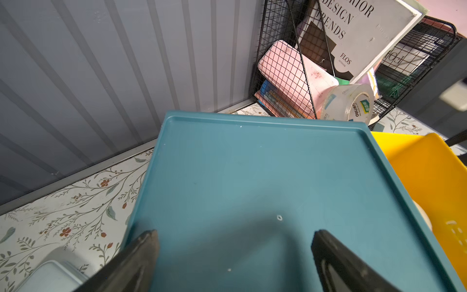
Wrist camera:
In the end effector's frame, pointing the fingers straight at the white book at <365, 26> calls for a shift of 23.8 centimetres right and 13.4 centimetres up.
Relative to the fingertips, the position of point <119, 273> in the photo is lower.
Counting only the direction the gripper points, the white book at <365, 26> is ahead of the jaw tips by 28.7 centimetres.
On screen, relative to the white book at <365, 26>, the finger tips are lower.
